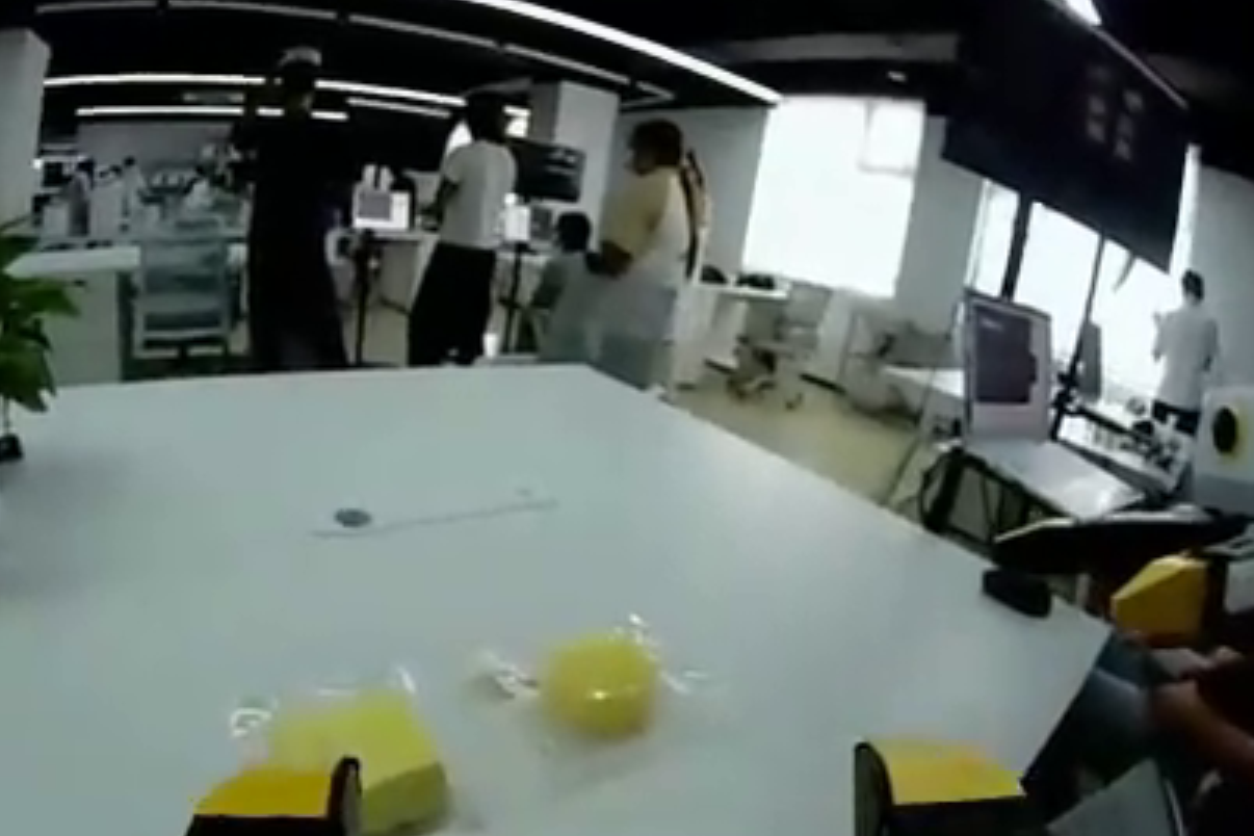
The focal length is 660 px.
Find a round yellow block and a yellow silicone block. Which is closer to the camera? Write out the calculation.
Round yellow block: pixel (603, 678), depth ≈ 43.8 cm
Yellow silicone block: pixel (375, 731), depth ≈ 34.5 cm
Depths: 34.5 < 43.8
Closer: yellow silicone block
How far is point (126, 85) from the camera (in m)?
4.12
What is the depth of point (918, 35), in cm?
353.0
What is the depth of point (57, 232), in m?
3.71
